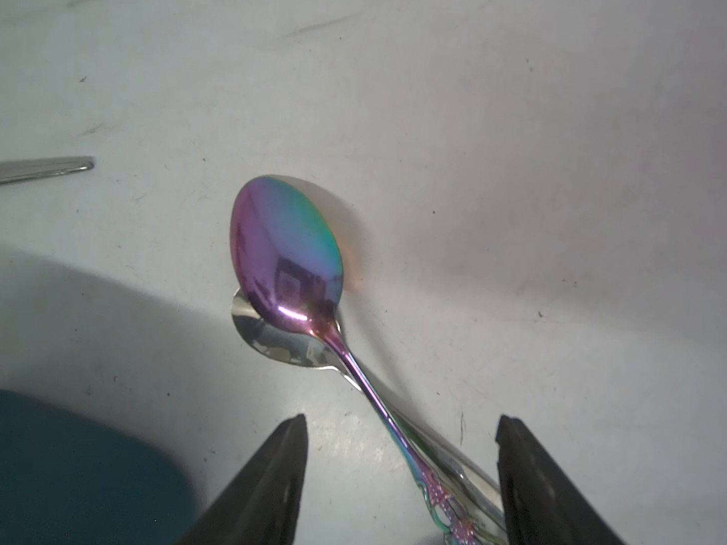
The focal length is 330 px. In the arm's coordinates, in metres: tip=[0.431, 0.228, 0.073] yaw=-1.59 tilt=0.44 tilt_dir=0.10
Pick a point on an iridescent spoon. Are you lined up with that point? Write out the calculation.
Iridescent spoon: at (289, 249)
Where the gripper would land: (409, 365)
Gap right in the image ~ -0.046 m
Gap up in the image ~ 0.049 m
Image right, in the arm's axes = (cos(yaw), sin(yaw)) = (cos(-1.59), sin(-1.59)) = (-0.019, -1.000)
Image up, in the arm's axes = (-sin(yaw), cos(yaw)) = (1.000, -0.019)
Move = gap right * image right + gap up * image up = -0.046 * (-0.019, -1.000) + 0.049 * (1.000, -0.019) = (0.050, 0.045) m
Target = tip + move = (0.431, 0.228) + (0.050, 0.045) = (0.481, 0.273) m
Distance to move = sqrt(0.050**2 + 0.045**2) = 0.067 m
Lined up (within 0.02 m)? 0.067 >= 0.02, so no
